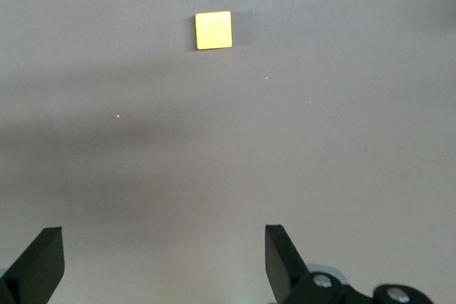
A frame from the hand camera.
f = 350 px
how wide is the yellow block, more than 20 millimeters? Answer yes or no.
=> yes
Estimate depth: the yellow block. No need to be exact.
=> Close to 483 millimeters.
